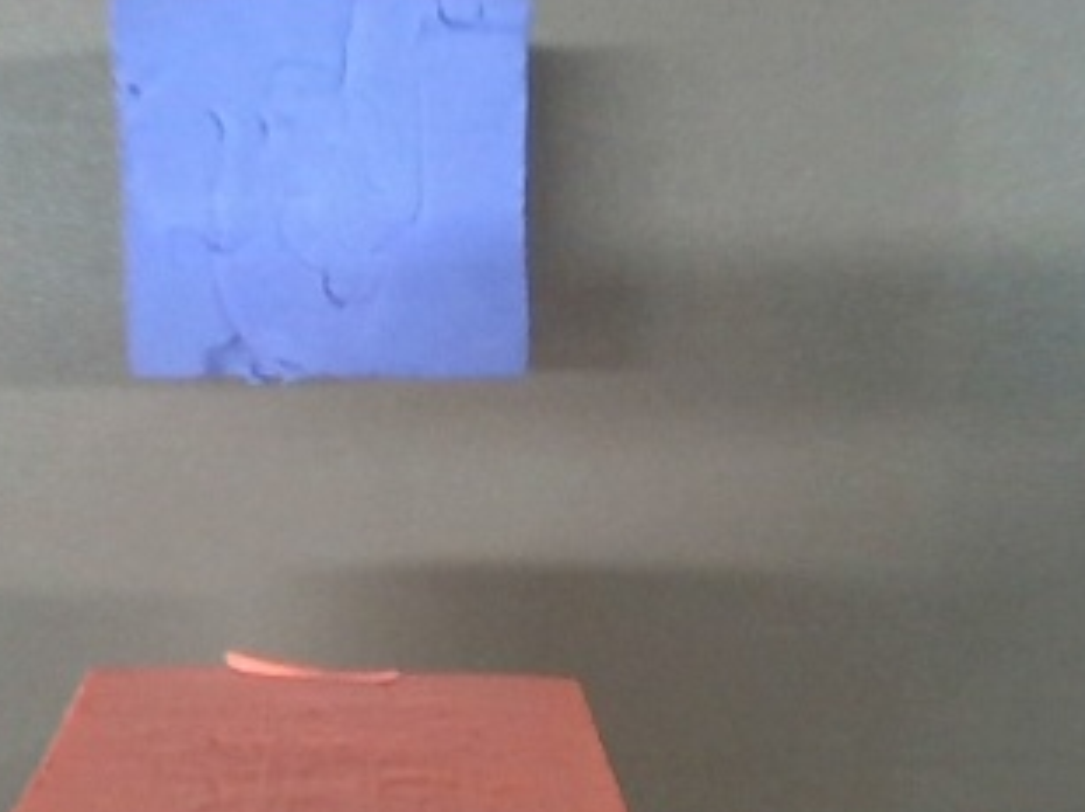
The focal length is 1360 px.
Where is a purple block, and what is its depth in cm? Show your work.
Pixel: (320, 124)
Endpoints: (122, 180), (521, 174)
Span in the image = √((521 − 122)² + (180 − 174)²) = 399 px
Real span ≈ 5.9 cm
Depth = focal length × real span / span in the image = 1360 × 5.9 / 399 = 20.1 cm
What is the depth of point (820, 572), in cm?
27.4
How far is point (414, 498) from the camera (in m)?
0.271
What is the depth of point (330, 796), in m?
0.137
